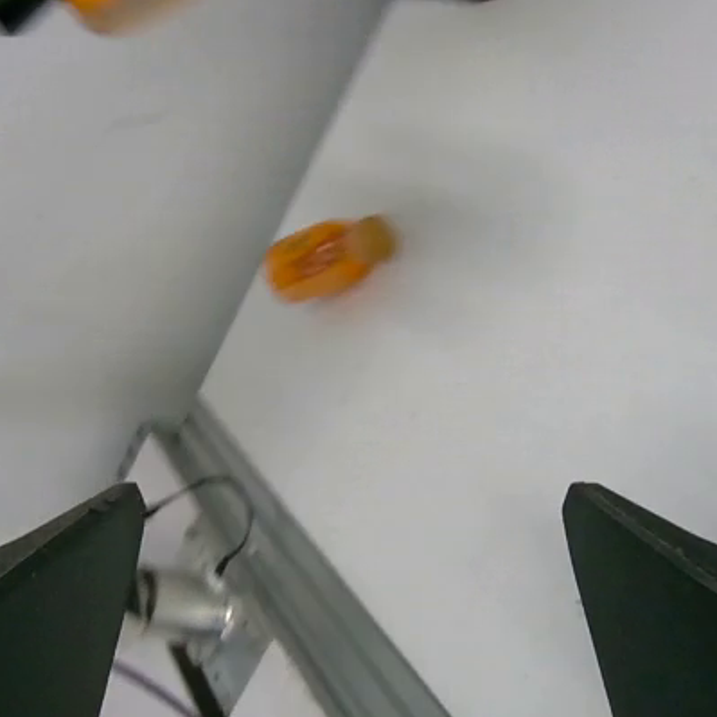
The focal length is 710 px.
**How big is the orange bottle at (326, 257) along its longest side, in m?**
0.128 m

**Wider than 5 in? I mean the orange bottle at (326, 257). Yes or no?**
no

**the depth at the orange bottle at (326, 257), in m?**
0.652 m

